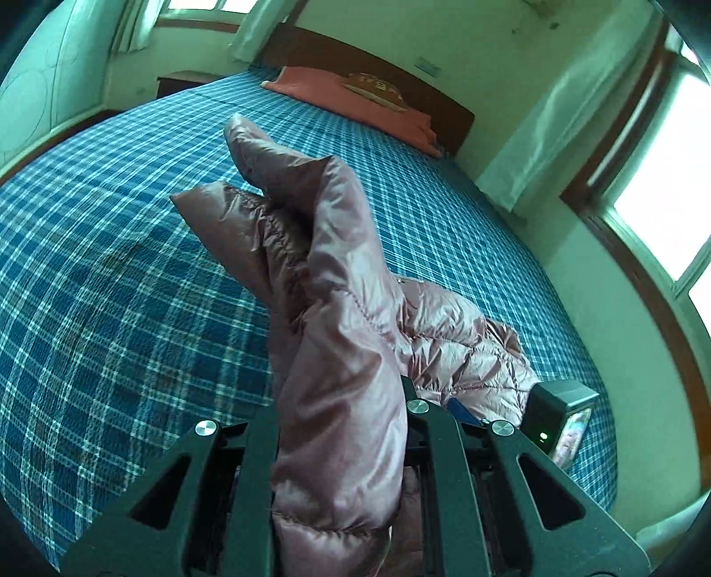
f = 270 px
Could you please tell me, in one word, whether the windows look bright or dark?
Bright
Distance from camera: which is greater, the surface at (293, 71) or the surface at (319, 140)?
the surface at (293, 71)
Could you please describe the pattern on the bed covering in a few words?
Blue and white plaid
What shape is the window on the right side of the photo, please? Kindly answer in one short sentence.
It looks rectangular, though tilted in the view.
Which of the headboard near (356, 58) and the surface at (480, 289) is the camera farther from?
That would be the headboard near (356, 58).
